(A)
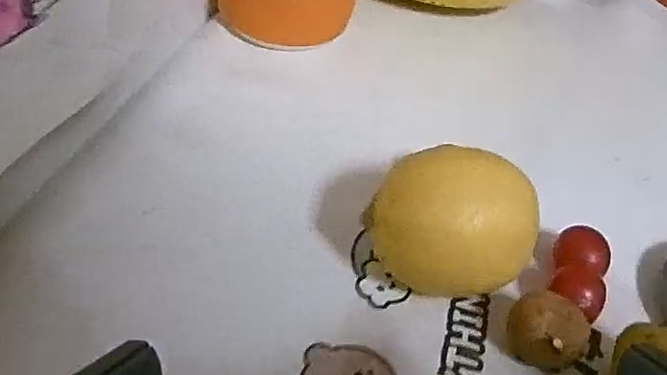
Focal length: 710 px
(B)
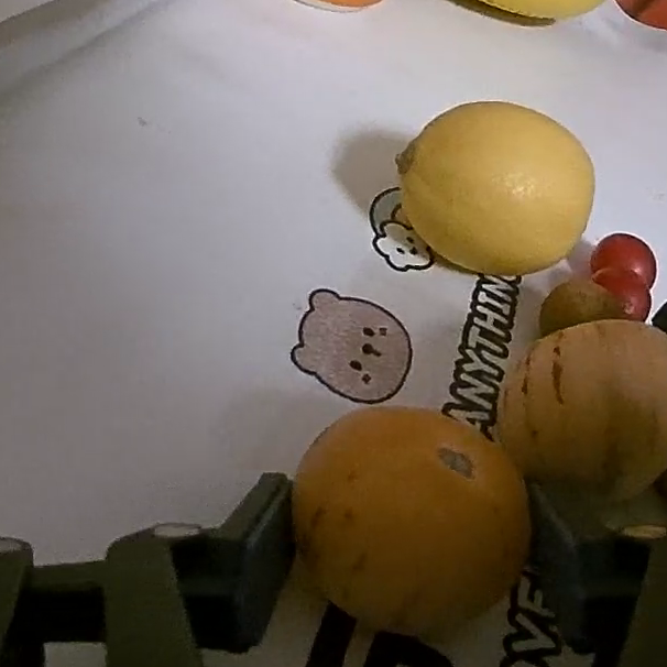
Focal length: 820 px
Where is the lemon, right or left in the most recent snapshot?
right

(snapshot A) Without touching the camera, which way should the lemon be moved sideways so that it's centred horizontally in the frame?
left

